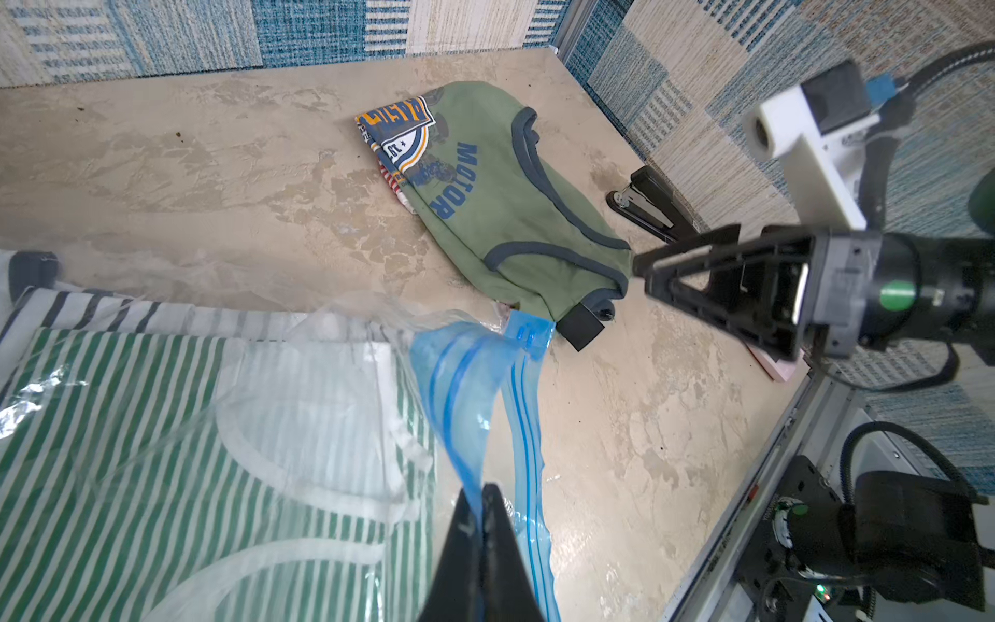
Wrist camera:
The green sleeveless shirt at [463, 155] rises 1.8 inches from the tabletop.
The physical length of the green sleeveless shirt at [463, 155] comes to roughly 12.5 inches.
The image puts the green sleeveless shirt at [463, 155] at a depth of 17.2 inches.
